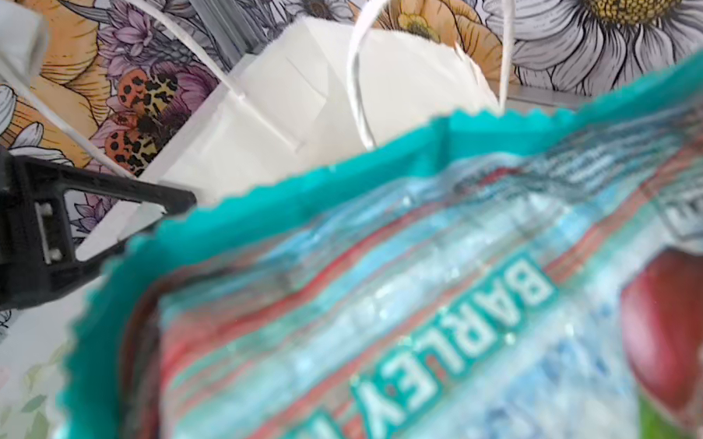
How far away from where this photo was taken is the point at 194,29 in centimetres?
88.7

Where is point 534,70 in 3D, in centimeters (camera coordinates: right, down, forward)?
(22.9, -17.2, 61.4)

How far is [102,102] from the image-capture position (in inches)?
32.12

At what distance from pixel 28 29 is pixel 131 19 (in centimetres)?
56.2

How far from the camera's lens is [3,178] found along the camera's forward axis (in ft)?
0.866

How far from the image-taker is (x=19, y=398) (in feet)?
2.190

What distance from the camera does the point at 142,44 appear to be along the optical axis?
0.836 metres

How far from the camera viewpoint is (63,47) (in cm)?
76.4

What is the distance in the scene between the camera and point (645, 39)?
48.7 centimetres

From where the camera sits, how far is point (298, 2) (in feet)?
2.598

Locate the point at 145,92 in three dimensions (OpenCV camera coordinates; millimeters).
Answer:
(-283, -174, 857)

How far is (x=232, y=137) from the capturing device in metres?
0.340

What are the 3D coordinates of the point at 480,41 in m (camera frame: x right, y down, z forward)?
(0.165, -0.207, 0.633)
